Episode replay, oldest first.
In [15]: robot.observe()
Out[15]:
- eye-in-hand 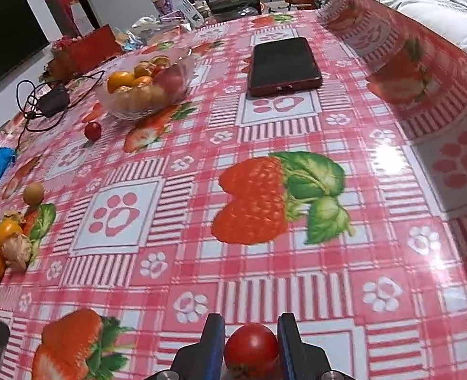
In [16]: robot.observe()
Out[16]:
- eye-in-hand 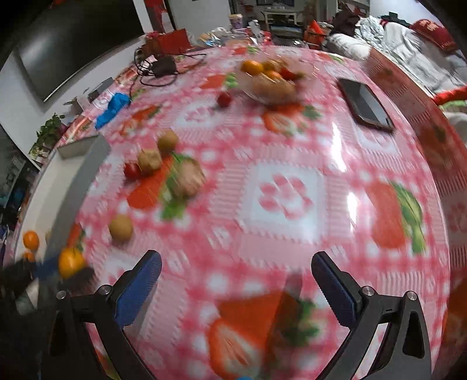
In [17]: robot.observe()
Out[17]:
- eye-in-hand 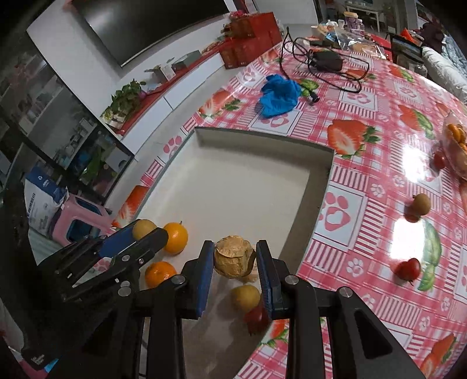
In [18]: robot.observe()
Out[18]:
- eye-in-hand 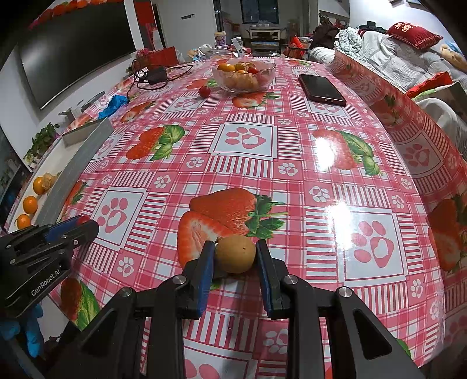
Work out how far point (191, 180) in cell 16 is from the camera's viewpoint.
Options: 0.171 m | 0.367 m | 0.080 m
0.171 m
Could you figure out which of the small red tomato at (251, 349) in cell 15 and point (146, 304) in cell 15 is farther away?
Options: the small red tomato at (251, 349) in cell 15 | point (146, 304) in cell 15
point (146, 304) in cell 15
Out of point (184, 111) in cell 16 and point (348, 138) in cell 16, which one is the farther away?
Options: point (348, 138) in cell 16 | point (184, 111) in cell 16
point (184, 111) in cell 16
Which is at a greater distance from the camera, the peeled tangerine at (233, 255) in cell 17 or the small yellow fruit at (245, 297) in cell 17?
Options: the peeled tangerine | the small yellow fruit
the small yellow fruit
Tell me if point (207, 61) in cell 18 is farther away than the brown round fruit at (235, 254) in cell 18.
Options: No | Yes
Yes
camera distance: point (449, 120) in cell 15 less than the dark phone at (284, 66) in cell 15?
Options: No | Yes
Yes
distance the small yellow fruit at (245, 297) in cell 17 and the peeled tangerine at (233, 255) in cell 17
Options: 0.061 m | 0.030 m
0.061 m
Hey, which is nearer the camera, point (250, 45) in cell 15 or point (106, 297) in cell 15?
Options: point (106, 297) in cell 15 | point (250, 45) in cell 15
point (106, 297) in cell 15
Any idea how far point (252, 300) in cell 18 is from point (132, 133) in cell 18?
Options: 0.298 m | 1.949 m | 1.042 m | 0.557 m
0.298 m
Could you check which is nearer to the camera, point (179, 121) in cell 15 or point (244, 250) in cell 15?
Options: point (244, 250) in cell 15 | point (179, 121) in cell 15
point (244, 250) in cell 15
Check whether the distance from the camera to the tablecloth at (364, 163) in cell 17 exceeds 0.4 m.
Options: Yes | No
No
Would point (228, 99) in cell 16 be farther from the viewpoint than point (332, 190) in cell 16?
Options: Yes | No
Yes
